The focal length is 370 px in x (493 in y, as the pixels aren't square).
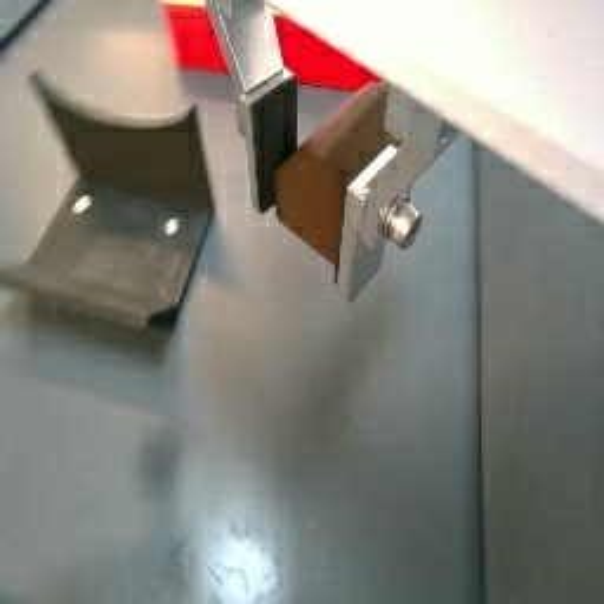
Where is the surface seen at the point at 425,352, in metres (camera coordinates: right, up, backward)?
(0.088, -0.026, -0.249)

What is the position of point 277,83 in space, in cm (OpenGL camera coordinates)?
(-0.6, 5.7, -12.8)

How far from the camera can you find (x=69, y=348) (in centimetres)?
24.9

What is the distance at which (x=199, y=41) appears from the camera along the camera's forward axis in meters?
0.360

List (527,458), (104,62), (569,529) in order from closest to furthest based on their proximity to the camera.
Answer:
(569,529), (527,458), (104,62)

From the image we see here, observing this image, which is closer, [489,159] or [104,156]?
[104,156]

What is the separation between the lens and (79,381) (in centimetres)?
24.0

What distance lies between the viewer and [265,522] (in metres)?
0.205

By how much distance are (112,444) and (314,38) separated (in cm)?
30.3

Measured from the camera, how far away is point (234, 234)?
290 mm

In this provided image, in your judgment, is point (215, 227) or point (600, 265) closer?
point (600, 265)

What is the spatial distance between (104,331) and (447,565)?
24.0 cm

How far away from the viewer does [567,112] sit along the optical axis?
0.186ft

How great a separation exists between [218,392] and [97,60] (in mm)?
322

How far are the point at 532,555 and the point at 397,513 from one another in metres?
0.065

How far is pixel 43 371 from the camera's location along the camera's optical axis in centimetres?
24.2

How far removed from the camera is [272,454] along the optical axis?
0.221 metres

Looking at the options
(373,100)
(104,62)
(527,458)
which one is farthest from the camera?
(104,62)

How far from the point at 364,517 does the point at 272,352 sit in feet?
0.311

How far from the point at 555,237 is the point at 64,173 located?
1.244 ft

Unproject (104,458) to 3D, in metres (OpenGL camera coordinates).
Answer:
(-0.114, -0.071, -0.219)

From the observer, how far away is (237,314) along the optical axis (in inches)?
10.25
